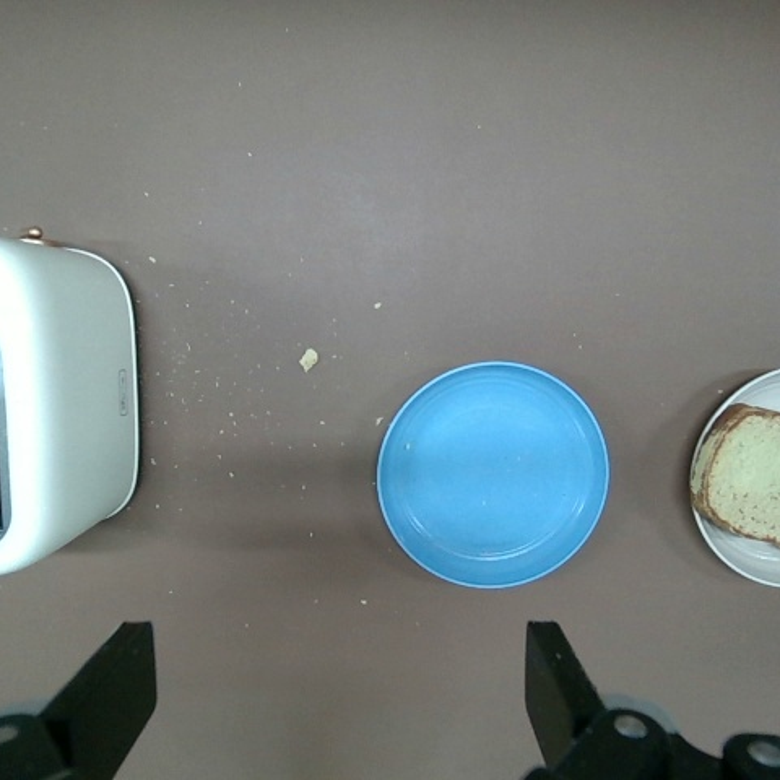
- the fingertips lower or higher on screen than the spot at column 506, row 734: higher
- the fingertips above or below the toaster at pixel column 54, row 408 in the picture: below
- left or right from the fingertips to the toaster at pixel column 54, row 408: left
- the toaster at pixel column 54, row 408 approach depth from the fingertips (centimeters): 24.4
